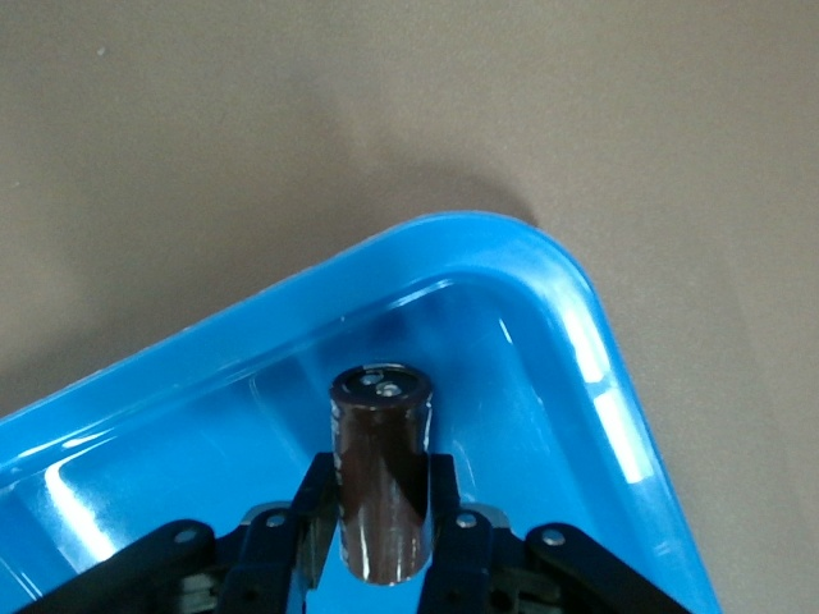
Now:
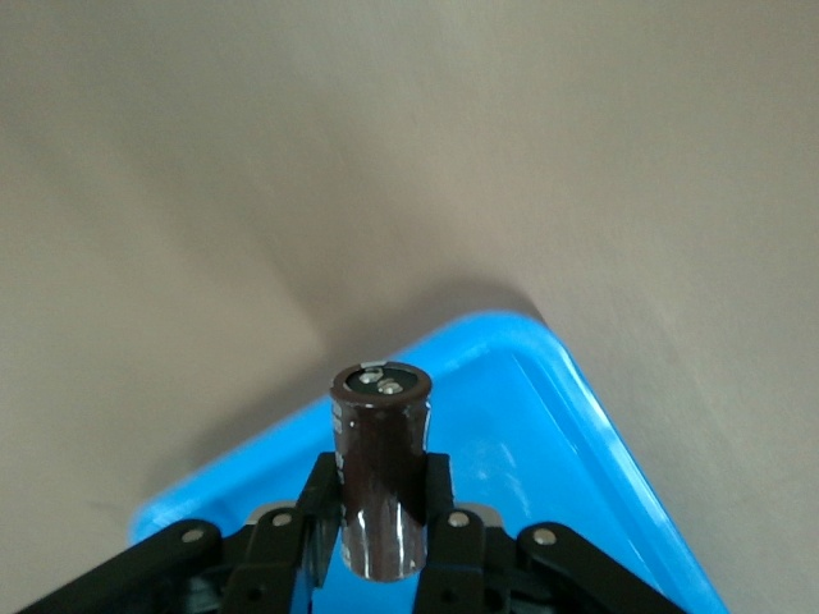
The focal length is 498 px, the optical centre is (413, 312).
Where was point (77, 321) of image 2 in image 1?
out of view
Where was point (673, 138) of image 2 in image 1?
out of view
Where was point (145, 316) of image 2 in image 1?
out of view
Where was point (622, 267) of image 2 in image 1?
[688, 165]
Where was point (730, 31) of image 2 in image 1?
out of view
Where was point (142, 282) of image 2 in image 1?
out of view
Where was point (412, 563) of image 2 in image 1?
moved
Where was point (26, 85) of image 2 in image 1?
out of view
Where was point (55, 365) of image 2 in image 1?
out of view
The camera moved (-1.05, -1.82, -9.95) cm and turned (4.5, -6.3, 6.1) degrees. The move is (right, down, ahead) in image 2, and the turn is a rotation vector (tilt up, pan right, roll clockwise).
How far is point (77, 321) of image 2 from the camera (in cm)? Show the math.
Same point in image 1: out of view, so can't triangulate
Depth ≈ 27.9 cm
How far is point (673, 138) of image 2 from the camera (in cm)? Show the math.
Same point in image 1: out of view, so can't triangulate
Depth ≈ 21.5 cm
